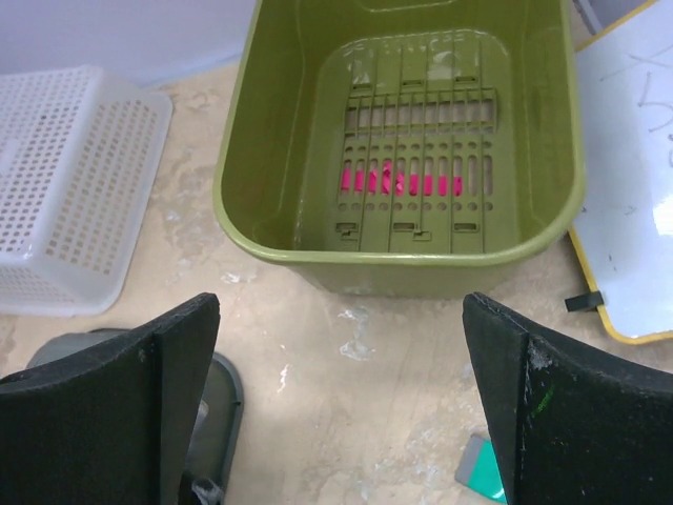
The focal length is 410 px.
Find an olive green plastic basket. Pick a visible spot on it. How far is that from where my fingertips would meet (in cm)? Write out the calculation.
Where the fingertips would meet: pixel (340, 301), depth ≈ 15.0 cm
Olive green plastic basket: pixel (401, 160), depth ≈ 48.2 cm
Ahead = object depth − fingertip depth = 48.2 − 15.0 = 33.2 cm
Right of the fingertips ≈ 6.9 cm
Down from the fingertips ≈ -12.9 cm
Distance = √(ahead² + right² + down²) = √(33.2² + 6.9² + (-12.9)²) = 36.3 cm
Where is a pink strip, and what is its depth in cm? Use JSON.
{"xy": [443, 178], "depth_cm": 45.9}
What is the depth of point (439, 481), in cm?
37.4
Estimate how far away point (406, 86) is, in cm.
51.1
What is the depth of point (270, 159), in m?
0.42
